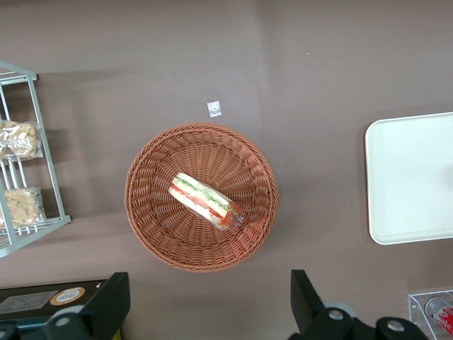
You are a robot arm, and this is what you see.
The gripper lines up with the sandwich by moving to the left.
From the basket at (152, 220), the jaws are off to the right as seen in the photo.
